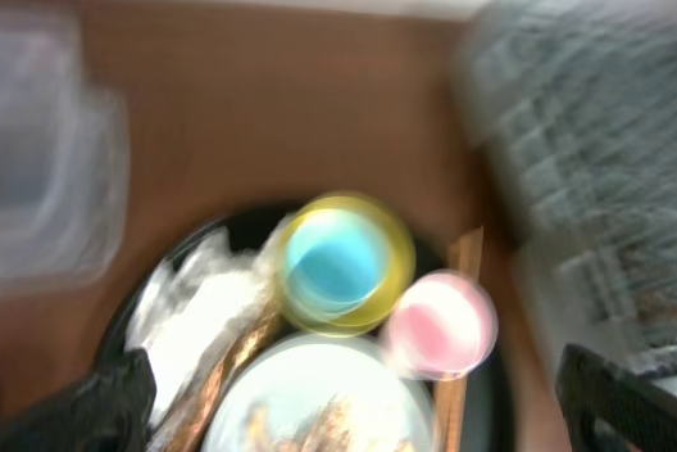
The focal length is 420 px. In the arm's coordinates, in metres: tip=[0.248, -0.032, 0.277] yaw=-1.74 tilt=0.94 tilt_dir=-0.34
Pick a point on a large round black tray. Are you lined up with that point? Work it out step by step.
Large round black tray: at (490, 412)
Where the gripper would land if lowered vertically: (278, 414)
Offset right in the picture ≈ 0.195 m
Offset up in the picture ≈ 0.004 m
Picture right, in the arm's axes = (cos(yaw), sin(yaw)) = (cos(-1.74), sin(-1.74)) = (-0.168, -0.986)
Picture up, in the arm's axes = (-sin(yaw), cos(yaw)) = (0.986, -0.168)
Move = offset right × picture right + offset up × picture up = 0.195 × (-0.168, -0.986) + 0.004 × (0.986, -0.168) = (-0.029, -0.193) m
Goal = tip + move = (0.248, -0.032) + (-0.029, -0.193) = (0.219, -0.225) m
Distance to move = √((-0.029)² + (-0.193)²) = 0.195 m
Lined up (within 0.02 m)? 0.195 ≥ 0.02, so no
